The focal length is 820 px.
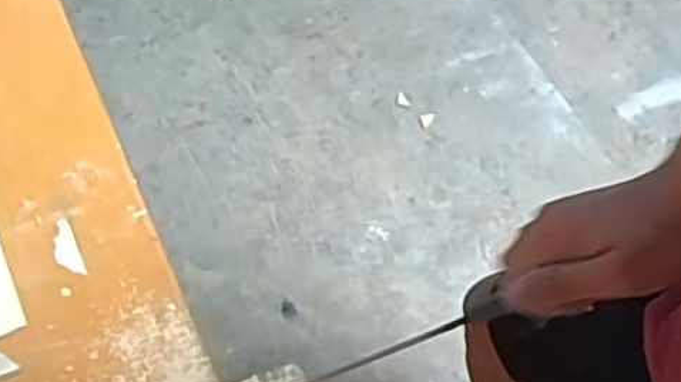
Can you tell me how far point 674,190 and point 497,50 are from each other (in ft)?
3.88

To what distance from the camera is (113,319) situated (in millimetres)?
512

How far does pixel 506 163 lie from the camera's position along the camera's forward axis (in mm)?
1524

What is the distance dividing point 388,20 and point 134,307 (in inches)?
48.74

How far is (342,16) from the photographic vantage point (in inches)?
65.04

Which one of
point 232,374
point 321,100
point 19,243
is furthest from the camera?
point 321,100

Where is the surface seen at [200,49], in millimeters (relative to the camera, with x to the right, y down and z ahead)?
(-272, -275, 1577)

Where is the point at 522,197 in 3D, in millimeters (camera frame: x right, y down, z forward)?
(326, 12, 1492)

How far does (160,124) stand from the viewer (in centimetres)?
151.6

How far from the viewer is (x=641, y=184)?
0.52 meters

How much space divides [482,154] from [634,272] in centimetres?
104.6

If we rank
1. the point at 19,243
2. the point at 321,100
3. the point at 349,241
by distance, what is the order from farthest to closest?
the point at 321,100 > the point at 349,241 > the point at 19,243

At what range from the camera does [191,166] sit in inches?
56.96

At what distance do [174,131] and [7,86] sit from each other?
916mm

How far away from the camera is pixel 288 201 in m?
1.44

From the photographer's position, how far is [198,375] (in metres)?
0.50

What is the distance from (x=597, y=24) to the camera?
1685 mm

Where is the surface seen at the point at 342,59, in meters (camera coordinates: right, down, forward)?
(0.004, -0.260, 1.617)

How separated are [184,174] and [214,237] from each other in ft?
0.43

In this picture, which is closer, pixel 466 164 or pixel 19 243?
pixel 19 243

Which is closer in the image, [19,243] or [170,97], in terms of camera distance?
[19,243]

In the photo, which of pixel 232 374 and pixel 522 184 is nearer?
pixel 232 374

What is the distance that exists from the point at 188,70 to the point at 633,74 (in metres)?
0.87
